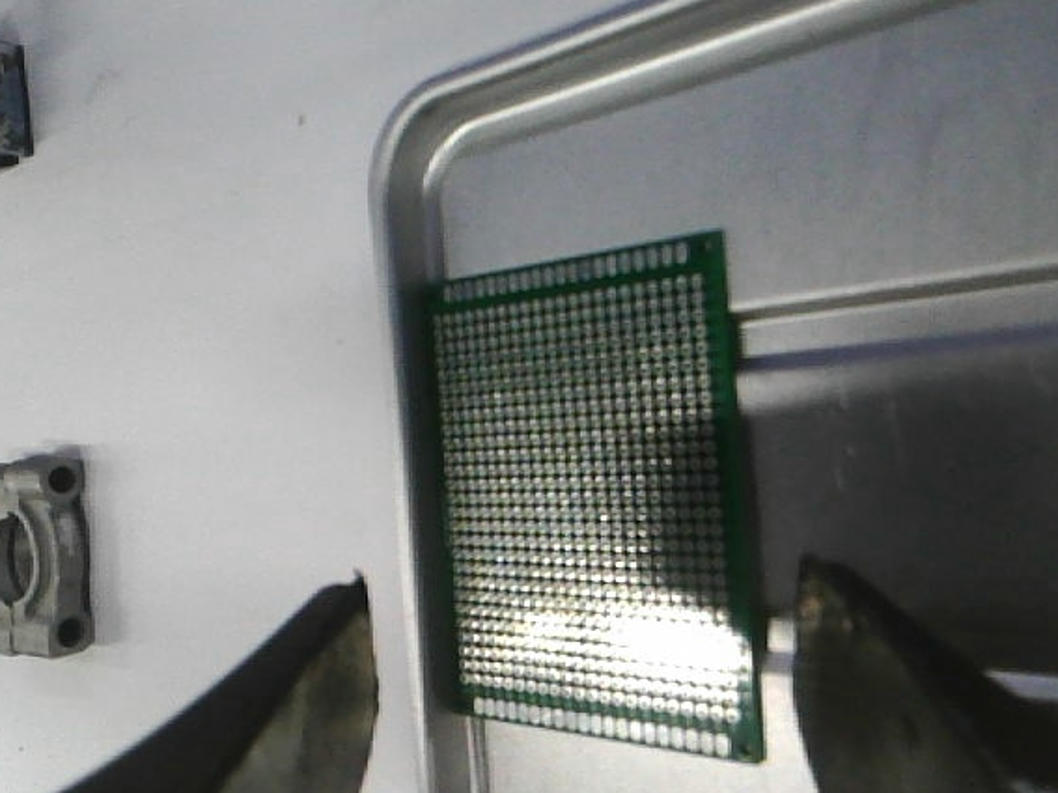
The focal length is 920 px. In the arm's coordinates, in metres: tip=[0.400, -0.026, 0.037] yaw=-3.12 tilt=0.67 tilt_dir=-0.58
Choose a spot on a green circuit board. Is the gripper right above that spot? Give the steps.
Green circuit board: at (594, 497)
Spot straight below the gripper: (696, 596)
Gap right in the picture ≈ -0.019 m
Gap up in the picture ≈ 0.014 m
Picture right, in the arm's axes = (cos(yaw), sin(yaw)) = (cos(-3.12), sin(-3.12)) = (-1.000, -0.022)
Picture up, in the arm's axes = (-sin(yaw), cos(yaw)) = (0.022, -1.000)
Move = gap right × picture right + gap up × picture up = -0.019 × (-1.000, -0.022) + 0.014 × (0.022, -1.000) = (0.019, -0.014) m
New position = tip + move = (0.400, -0.026) + (0.019, -0.014) = (0.419, -0.040) m
Length of the move = √(0.019² + (-0.014)²) = 0.024 m
Lined up (within 0.02 m)? 0.024 ≥ 0.02, so no
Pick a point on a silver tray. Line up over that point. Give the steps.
Silver tray: at (920, 150)
Spot straight below the gripper: (696, 596)
Gap right in the picture ≈ 0.034 m
Gap up in the picture ≈ 0.062 m
Picture right, in the arm's axes = (cos(yaw), sin(yaw)) = (cos(-3.12), sin(-3.12)) = (-1.000, -0.022)
Picture up, in the arm's axes = (-sin(yaw), cos(yaw)) = (0.022, -1.000)
Move = gap right × picture right + gap up × picture up = 0.034 × (-1.000, -0.022) + 0.062 × (0.022, -1.000) = (-0.033, -0.063) m
New position = tip + move = (0.400, -0.026) + (-0.033, -0.063) = (0.367, -0.089) m
Length of the move = √((-0.033)² + (-0.063)²) = 0.071 m
Lined up already (within 0.02 m)? 0.071 ≥ 0.02, so no
